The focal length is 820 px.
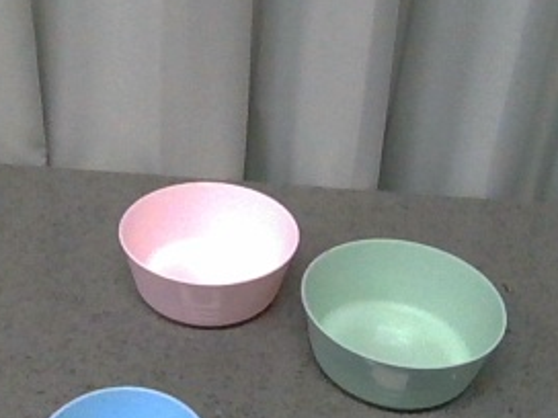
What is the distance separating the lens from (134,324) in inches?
20.84

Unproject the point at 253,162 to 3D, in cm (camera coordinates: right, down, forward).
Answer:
(-2.4, -4.1, 72.1)

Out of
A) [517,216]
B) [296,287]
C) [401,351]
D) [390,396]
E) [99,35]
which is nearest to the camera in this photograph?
[390,396]

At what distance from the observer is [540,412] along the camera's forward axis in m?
0.496

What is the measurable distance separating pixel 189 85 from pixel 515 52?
25.1 cm

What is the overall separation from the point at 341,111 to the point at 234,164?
0.101 metres

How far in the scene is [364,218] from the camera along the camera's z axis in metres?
0.670

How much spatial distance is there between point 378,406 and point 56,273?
0.240 metres

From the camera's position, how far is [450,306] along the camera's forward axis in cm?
53.9

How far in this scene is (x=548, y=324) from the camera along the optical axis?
22.36 inches

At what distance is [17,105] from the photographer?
2.169ft

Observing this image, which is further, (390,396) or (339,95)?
(339,95)

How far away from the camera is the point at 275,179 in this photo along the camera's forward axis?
2.380 feet

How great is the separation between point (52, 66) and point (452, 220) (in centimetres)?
34.9

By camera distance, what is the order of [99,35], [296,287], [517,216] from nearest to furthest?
[296,287], [99,35], [517,216]

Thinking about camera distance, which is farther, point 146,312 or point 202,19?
point 202,19

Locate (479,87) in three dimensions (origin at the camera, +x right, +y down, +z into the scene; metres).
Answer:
(0.158, -0.098, 0.676)

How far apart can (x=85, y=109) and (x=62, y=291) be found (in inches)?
7.44

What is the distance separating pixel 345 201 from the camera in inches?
27.16

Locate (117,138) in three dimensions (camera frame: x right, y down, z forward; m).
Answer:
(-0.138, -0.060, 0.686)

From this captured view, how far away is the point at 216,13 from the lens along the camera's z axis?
0.614 metres

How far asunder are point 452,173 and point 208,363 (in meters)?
0.318

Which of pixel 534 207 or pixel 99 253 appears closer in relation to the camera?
pixel 99 253
